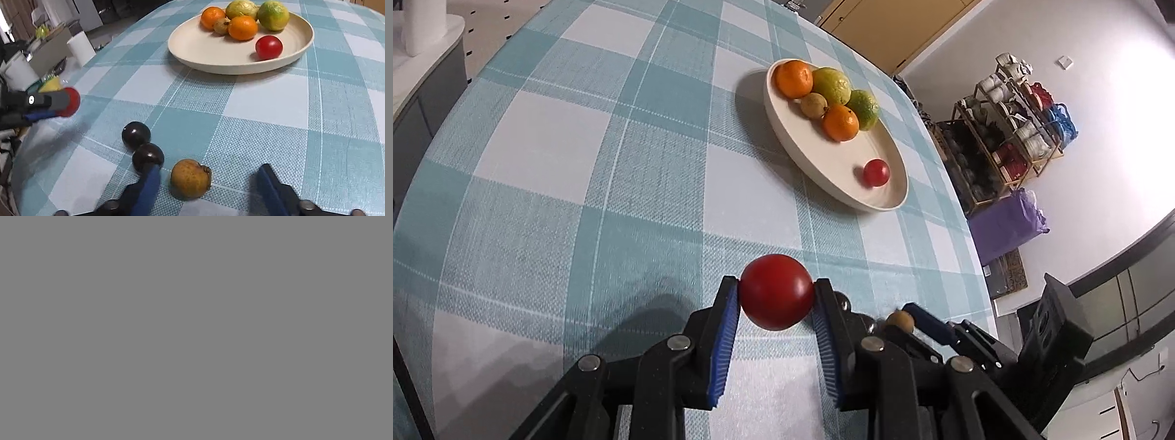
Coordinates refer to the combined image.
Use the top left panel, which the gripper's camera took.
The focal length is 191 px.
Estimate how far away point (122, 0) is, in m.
1.974
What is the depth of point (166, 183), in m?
0.143
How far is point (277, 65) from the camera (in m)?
0.179
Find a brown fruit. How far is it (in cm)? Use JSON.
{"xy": [190, 178], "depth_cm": 11.8}
